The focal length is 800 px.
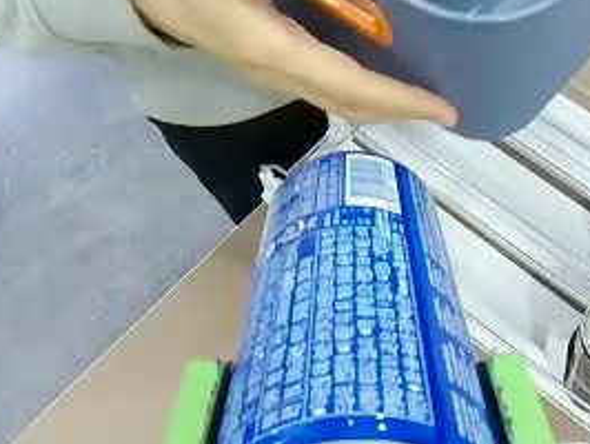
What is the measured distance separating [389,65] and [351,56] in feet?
0.080

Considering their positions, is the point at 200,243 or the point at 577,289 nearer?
the point at 577,289

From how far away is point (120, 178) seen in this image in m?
1.790

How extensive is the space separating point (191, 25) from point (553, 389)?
36.5 centimetres

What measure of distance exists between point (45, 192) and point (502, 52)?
1.645 m

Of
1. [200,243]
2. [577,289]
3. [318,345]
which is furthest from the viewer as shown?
[200,243]

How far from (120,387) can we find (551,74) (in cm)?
41.9

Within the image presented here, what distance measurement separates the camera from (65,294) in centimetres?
168.5

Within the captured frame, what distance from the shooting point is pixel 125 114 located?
6.107 feet

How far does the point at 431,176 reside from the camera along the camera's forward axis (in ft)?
2.071

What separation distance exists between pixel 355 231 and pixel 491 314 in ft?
1.445

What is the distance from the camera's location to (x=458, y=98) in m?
0.345

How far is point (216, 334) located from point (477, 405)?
506mm

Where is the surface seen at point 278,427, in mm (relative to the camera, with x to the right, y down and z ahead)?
(-3, 29, 110)

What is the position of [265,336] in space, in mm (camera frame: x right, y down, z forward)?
(-5, 19, 135)

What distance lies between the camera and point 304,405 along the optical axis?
4.42 inches

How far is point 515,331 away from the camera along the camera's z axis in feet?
1.850

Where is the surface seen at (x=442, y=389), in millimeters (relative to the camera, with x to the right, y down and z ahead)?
(22, 25, 117)

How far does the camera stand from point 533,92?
0.341 metres

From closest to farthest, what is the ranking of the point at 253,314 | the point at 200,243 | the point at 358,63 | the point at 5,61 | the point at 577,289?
the point at 253,314 → the point at 358,63 → the point at 577,289 → the point at 200,243 → the point at 5,61

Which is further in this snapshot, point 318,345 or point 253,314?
point 253,314

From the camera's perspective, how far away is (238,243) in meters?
0.646

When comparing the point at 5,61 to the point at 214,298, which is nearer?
the point at 214,298
